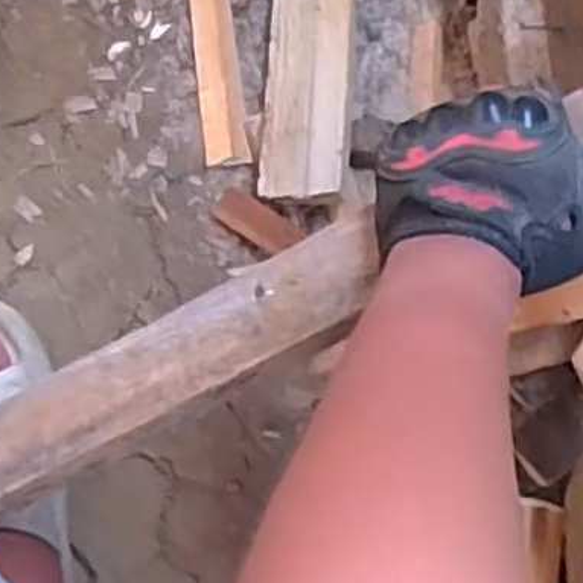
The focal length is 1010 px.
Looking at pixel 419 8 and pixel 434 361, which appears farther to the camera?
pixel 419 8

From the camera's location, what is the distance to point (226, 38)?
73.8cm

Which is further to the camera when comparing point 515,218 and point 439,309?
point 515,218

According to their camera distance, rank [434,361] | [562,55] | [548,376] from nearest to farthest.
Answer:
[434,361]
[562,55]
[548,376]

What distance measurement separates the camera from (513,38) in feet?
2.142

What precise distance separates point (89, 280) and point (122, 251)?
3.2 cm

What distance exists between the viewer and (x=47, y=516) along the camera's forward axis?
664mm

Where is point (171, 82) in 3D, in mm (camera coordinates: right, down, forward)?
(-90, -157, 746)

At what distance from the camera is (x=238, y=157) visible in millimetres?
730

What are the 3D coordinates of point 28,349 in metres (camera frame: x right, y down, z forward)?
(-0.179, 0.039, 0.681)

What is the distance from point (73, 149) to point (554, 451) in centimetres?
40.1

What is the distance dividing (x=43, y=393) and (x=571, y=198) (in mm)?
283

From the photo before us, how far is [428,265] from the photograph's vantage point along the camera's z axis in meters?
0.399

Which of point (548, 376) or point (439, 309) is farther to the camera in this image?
point (548, 376)

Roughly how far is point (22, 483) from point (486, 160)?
0.272 metres

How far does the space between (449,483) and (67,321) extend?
45.1cm

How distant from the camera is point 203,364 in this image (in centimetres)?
50.6

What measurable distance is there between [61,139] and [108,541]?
291 millimetres

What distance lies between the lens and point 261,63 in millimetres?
755

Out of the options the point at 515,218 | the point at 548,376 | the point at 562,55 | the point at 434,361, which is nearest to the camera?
the point at 434,361

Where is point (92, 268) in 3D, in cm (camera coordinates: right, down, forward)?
(-14.5, -1.7, 72.9)

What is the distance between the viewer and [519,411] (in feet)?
2.310

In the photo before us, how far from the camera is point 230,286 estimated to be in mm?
532
